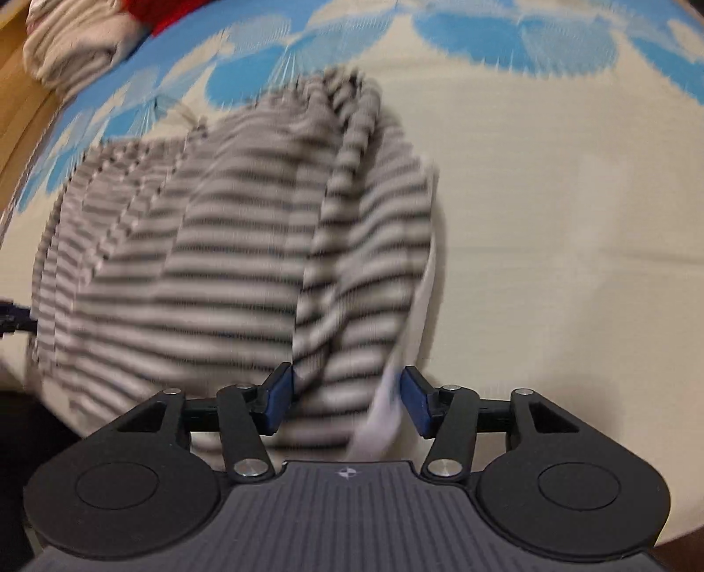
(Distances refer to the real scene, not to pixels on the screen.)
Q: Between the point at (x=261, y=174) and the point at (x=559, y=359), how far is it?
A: 19.9 cm
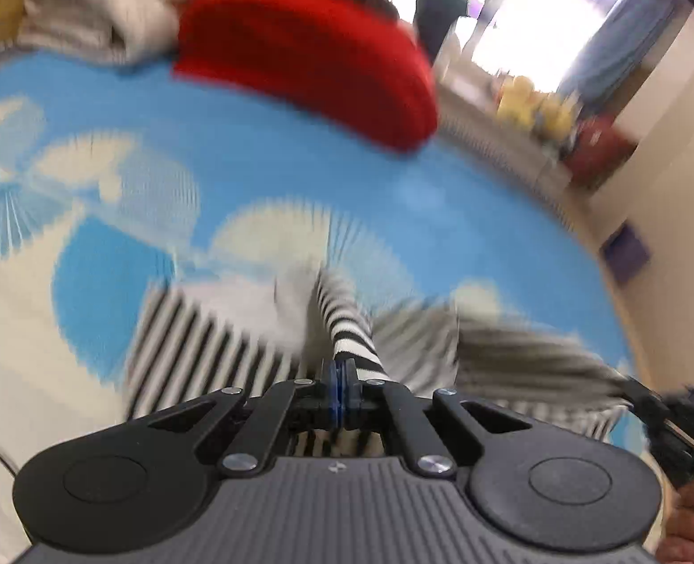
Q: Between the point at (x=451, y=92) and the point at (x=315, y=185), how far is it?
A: 80.6 cm
